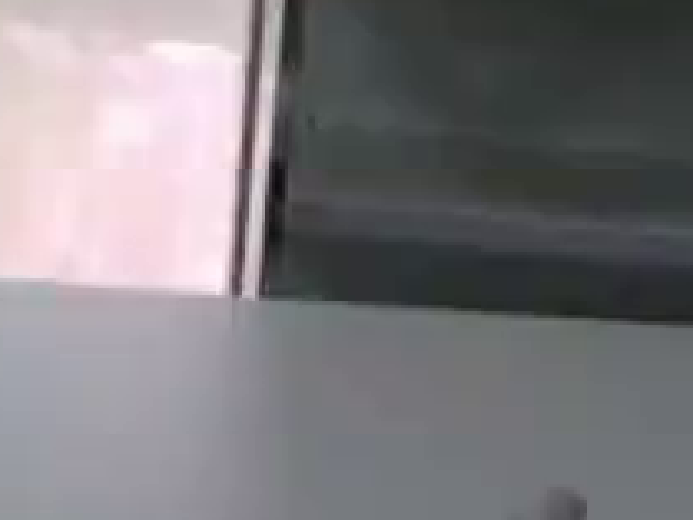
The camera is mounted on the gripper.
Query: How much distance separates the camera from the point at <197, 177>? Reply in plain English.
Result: The image puts the point at <197, 177> at a depth of 168.5 cm.
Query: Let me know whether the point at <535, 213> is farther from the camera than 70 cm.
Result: Yes
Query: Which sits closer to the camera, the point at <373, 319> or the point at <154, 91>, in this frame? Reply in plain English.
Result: The point at <373, 319> and the point at <154, 91> differ in depth, and the closer of them is the point at <373, 319>.
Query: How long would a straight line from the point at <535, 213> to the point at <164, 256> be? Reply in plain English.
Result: A string stretched from the point at <535, 213> to the point at <164, 256> would measure 72.4 cm.
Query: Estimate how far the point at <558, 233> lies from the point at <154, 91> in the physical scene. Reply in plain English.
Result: The Euclidean distance from the point at <154, 91> to the point at <558, 233> measures 73.8 cm.
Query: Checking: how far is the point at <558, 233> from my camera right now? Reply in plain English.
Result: The depth of the point at <558, 233> is 116.5 cm.
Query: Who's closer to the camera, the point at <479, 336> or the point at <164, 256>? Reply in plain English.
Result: Out of the point at <479, 336> and the point at <164, 256>, closest to the camera is the point at <479, 336>.
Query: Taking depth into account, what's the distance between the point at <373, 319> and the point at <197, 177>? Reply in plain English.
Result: Going straight from the point at <373, 319> to the point at <197, 177> covers 113.4 cm.
